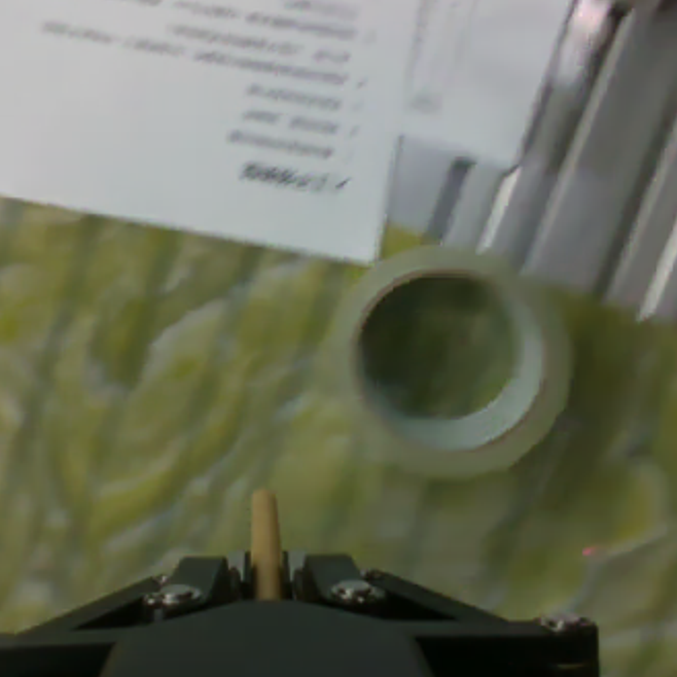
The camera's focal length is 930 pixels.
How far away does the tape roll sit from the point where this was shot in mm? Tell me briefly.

It's roughly 395 millimetres from the lens.

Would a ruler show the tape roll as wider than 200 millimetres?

No

